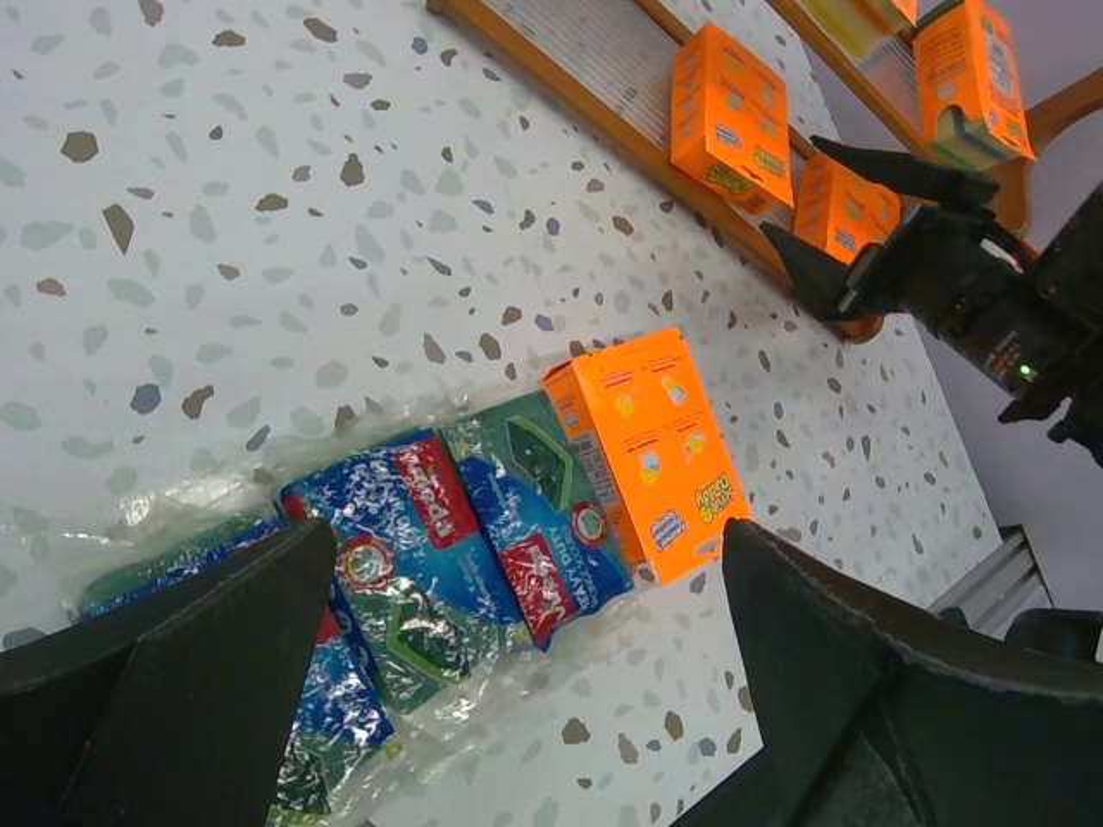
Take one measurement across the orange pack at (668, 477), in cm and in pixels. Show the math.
Real span ≈ 15.2 cm
Opposite edges: (608, 349), (707, 561)
Span in pixels = sqrt((707 - 608)^2 + (561 - 349)^2) = 234 px
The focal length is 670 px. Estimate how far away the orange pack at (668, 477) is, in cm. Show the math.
Distance from the camera = focal length * real span / span in pixels = 670 * 15.2 / 234 = 43.5 cm
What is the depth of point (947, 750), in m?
0.066
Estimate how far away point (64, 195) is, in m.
0.325
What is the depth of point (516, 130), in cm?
50.3
